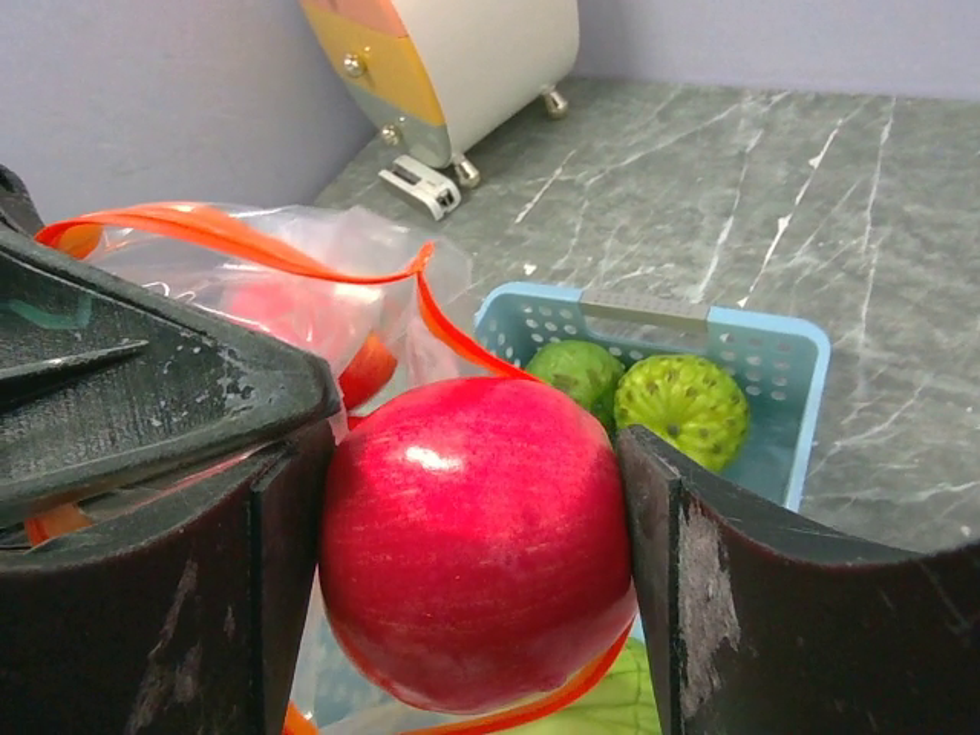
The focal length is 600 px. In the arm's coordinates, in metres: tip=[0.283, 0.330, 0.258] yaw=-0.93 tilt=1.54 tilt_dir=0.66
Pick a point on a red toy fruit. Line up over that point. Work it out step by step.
Red toy fruit: at (475, 547)
Where the gripper would land: (489, 431)
Offset right in the picture ≈ 0.006 m (measured parallel to the ground, though from here the point appears left of the landing spot)
Offset up in the picture ≈ -0.038 m
Picture right, in the arm's axes = (cos(yaw), sin(yaw)) = (cos(-0.93), sin(-0.93)) = (0.598, -0.802)
Picture up, in the arm's axes = (-sin(yaw), cos(yaw)) = (0.802, 0.598)
Move = offset right · picture right + offset up · picture up = 0.006 · (0.598, -0.802) + (-0.038) · (0.802, 0.598) = (-0.027, -0.028) m
Goal = tip + move = (0.283, 0.330) + (-0.027, -0.028) = (0.256, 0.302) m
Length of the move = √((-0.027)² + (-0.028)²) = 0.039 m
Lined up before moving (within 0.02 m)? 0.039 ≥ 0.02, so no
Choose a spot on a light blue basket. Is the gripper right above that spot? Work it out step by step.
Light blue basket: at (777, 356)
Where the gripper would land: (489, 431)
Offset right in the picture ≈ 0.101 m
Offset up in the picture ≈ 0.132 m
Picture right, in the arm's axes = (cos(yaw), sin(yaw)) = (cos(-0.93), sin(-0.93)) = (0.598, -0.802)
Picture up, in the arm's axes = (-sin(yaw), cos(yaw)) = (0.802, 0.598)
Move = offset right · picture right + offset up · picture up = 0.101 · (0.598, -0.802) + 0.132 · (0.802, 0.598) = (0.166, -0.002) m
Goal = tip + move = (0.283, 0.330) + (0.166, -0.002) = (0.449, 0.328) m
Length of the move = √(0.166² + (-0.002)²) = 0.166 m
Lined up (within 0.02 m)? 0.166 ≥ 0.02, so no
